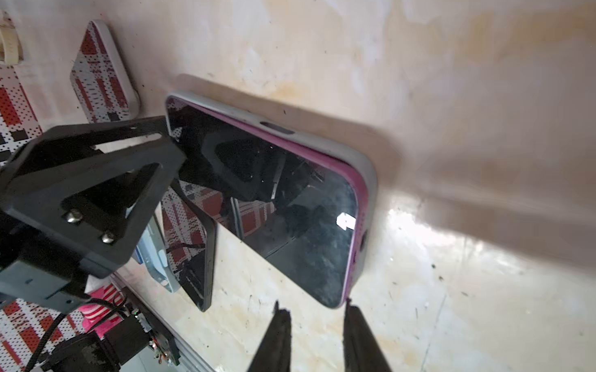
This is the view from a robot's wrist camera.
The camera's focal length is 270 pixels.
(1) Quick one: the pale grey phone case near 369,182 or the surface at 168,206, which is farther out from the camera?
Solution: The surface at 168,206, it's more distant.
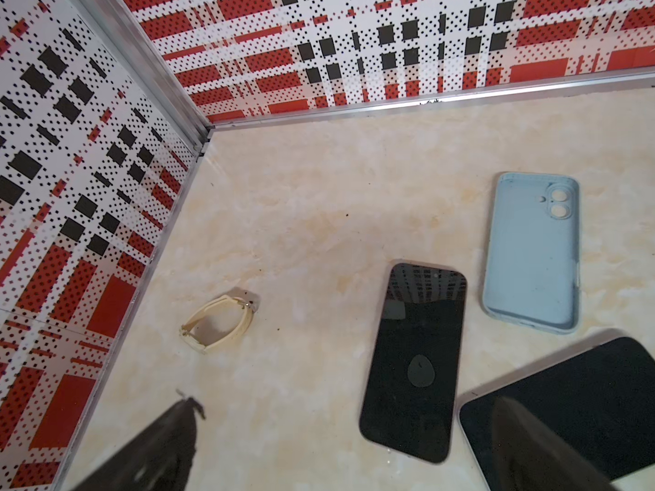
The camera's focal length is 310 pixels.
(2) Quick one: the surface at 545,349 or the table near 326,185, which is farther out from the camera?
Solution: The table near 326,185, it's more distant.
